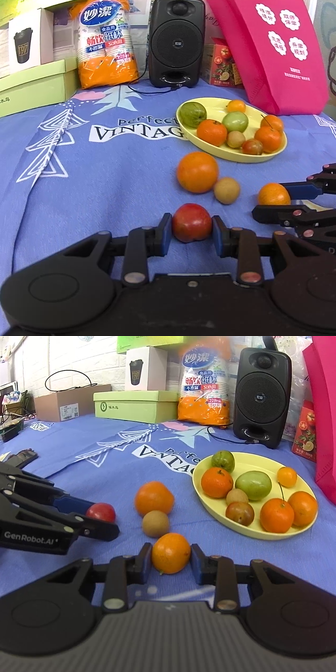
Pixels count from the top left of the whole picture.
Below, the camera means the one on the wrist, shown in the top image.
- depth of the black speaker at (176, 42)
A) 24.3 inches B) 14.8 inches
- B)
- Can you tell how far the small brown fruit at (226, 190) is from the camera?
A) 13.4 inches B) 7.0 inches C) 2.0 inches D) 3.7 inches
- B)
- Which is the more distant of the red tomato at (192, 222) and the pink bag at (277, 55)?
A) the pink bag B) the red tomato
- A)
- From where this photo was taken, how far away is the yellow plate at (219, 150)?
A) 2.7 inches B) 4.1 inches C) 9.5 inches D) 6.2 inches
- C)
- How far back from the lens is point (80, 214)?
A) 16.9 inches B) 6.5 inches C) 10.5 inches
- B)
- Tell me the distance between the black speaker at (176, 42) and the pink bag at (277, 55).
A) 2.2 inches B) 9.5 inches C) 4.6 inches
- B)
